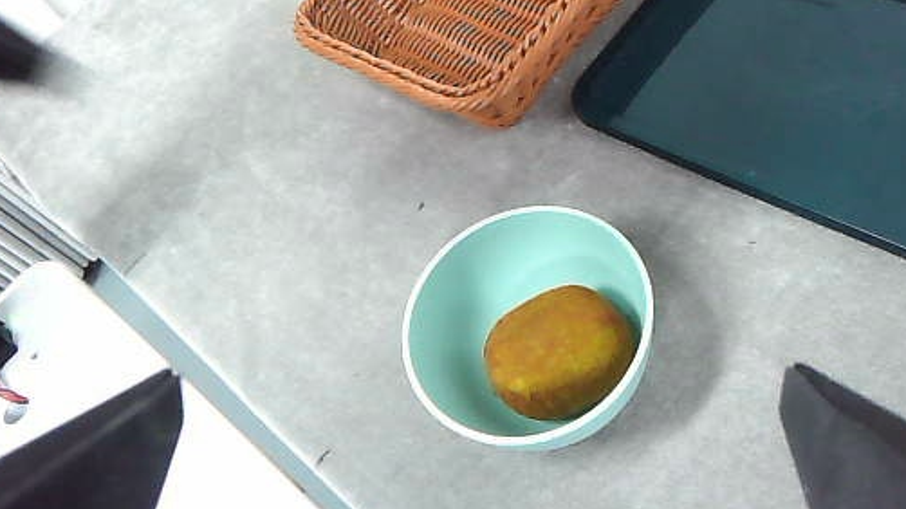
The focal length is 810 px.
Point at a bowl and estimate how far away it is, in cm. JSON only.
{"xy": [517, 253], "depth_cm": 42.3}
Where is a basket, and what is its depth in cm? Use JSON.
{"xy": [441, 8], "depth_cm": 59.1}
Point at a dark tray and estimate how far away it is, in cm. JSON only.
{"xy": [870, 103], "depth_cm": 43.4}
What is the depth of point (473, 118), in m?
0.498
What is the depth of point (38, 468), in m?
0.091
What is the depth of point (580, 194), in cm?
46.8
